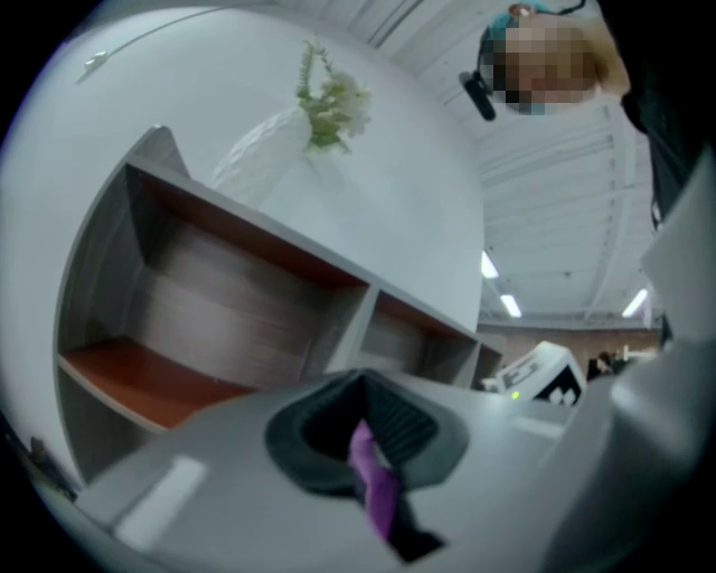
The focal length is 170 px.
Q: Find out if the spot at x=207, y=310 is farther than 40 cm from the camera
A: no
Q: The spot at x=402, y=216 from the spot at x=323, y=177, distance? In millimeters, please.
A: 214
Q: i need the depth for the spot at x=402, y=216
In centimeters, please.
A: 40.8
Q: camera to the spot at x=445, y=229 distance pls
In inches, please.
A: 20.3
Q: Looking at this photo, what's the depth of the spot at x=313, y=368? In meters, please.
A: 0.218
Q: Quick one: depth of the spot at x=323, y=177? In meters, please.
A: 0.304
